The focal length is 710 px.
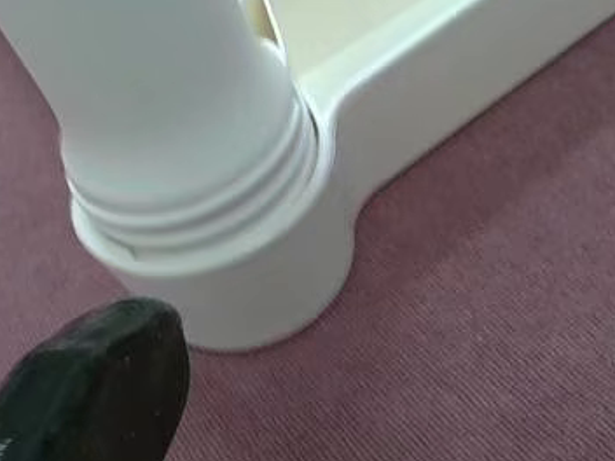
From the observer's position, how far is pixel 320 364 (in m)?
0.17

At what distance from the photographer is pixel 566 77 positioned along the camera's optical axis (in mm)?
210

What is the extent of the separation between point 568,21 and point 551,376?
0.360 ft

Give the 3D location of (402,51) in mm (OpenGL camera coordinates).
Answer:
(24, 44, -178)

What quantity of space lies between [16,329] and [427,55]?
13.7cm

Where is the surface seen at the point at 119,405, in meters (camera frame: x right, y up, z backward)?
(-0.020, -0.019, -0.078)

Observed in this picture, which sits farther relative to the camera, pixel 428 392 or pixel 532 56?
pixel 532 56

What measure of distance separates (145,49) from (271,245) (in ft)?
0.15

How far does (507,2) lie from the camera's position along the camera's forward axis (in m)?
0.19

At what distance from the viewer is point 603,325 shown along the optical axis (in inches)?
6.34

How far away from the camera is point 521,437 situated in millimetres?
151

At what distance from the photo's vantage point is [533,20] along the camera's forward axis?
0.20 m

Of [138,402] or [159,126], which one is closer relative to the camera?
[138,402]

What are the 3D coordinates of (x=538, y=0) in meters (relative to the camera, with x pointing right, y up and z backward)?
(0.064, 0.064, -0.196)

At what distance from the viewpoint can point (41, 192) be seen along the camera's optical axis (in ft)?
0.78

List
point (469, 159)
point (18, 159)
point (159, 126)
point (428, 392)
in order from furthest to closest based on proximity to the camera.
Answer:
point (18, 159) > point (469, 159) > point (428, 392) > point (159, 126)

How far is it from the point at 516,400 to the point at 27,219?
162 millimetres

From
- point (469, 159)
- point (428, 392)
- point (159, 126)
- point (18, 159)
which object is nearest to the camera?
point (159, 126)

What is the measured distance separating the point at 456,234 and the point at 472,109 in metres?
0.04

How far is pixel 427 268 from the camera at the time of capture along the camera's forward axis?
183 millimetres

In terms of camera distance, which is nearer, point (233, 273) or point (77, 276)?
point (233, 273)

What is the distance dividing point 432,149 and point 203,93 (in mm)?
95

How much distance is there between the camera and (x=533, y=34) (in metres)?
0.20
